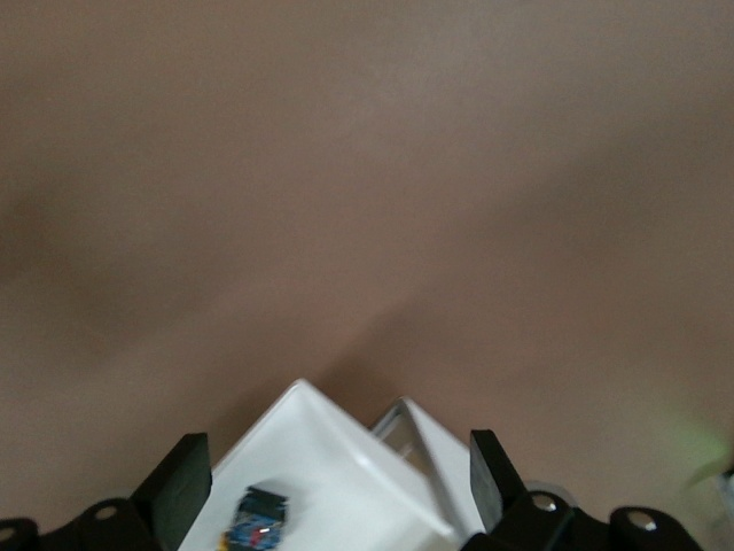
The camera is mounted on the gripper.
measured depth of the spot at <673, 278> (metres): 0.504
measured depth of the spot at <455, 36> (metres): 0.433
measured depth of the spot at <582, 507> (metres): 0.545
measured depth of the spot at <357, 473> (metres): 0.337
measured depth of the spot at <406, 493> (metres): 0.286
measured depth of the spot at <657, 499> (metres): 0.558
